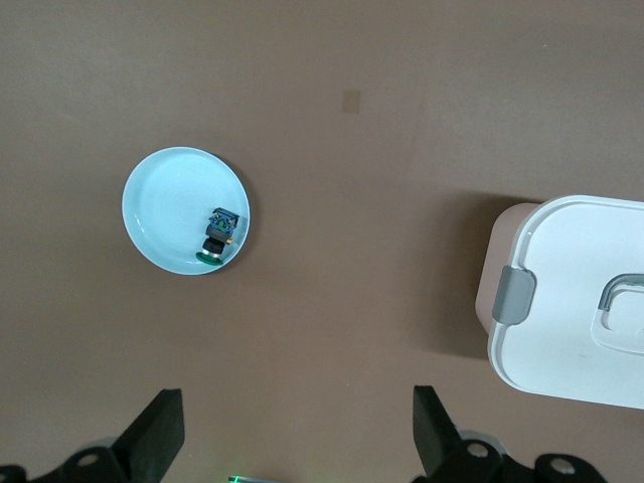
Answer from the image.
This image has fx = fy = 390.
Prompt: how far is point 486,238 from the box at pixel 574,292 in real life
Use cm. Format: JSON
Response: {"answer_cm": 16.2}

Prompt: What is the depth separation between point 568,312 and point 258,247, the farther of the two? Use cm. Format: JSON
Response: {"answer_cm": 15.3}

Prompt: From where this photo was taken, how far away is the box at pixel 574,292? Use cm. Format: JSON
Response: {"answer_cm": 42.4}

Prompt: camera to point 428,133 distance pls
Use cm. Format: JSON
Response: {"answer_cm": 53.8}

